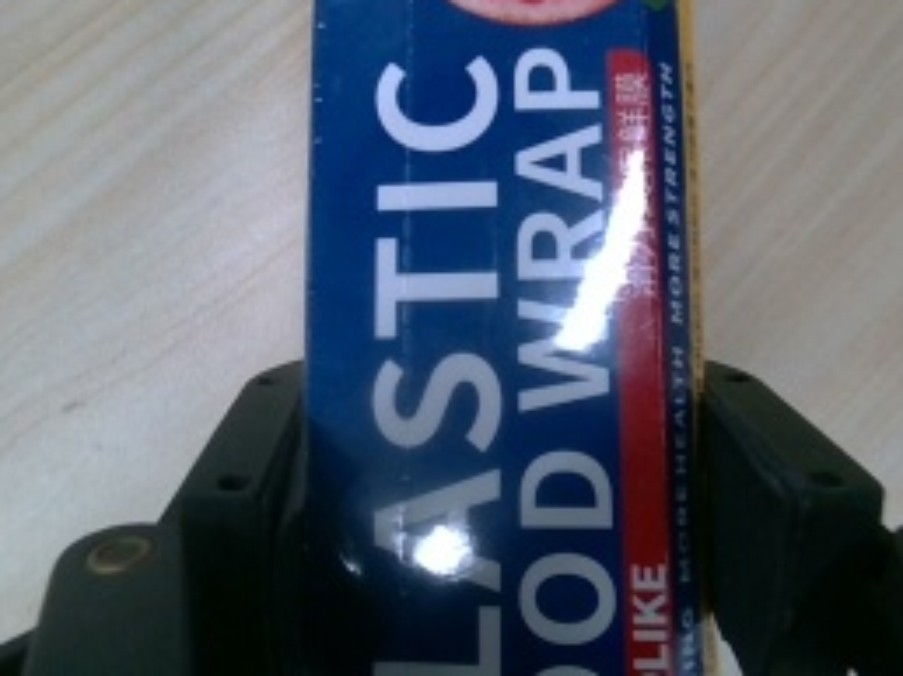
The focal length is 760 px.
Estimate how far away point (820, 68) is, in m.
0.165
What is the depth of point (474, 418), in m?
0.085
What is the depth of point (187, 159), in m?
0.146
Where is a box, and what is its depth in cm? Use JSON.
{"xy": [505, 264], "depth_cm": 8.8}
